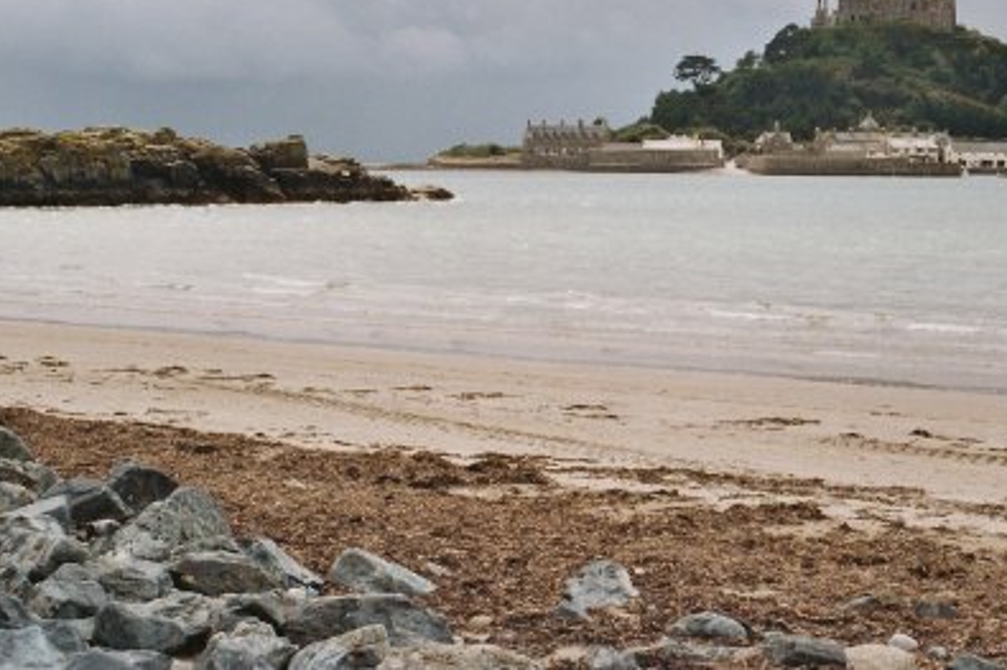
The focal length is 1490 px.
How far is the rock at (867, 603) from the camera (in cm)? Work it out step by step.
Edges: (844, 605), (885, 602)
Actual size: about 20.3 cm
Size in pixels = sqrt((885 - 844)^2 + (605 - 602)^2) = 41 px
Depth = focal length * actual size / size in pixels = 1490 * 20.3 / 41 = 737.7 cm
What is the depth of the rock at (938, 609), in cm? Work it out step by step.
Edges: (913, 608), (957, 609)
Actual size: about 21.6 cm
Size in pixels = sqrt((957 - 913)^2 + (609 - 608)^2) = 44 px
Depth = focal length * actual size / size in pixels = 1490 * 21.6 / 44 = 731.5 cm
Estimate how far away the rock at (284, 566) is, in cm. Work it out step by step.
Edges: (250, 538), (317, 589)
Actual size: about 41.9 cm
Size in pixels = sqrt((317 - 250)^2 + (589 - 538)^2) = 84 px
Depth = focal length * actual size / size in pixels = 1490 * 41.9 / 84 = 743.2 cm
